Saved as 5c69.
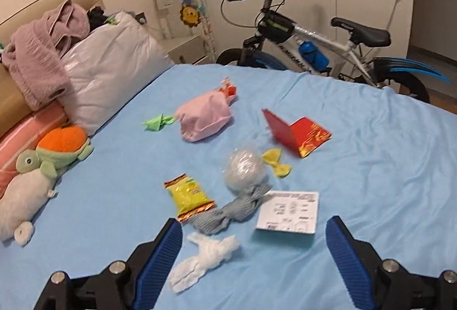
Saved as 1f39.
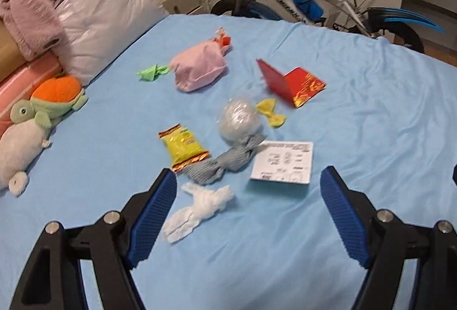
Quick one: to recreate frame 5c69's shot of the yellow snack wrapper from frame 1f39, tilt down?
no

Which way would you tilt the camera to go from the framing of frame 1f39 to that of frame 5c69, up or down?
up

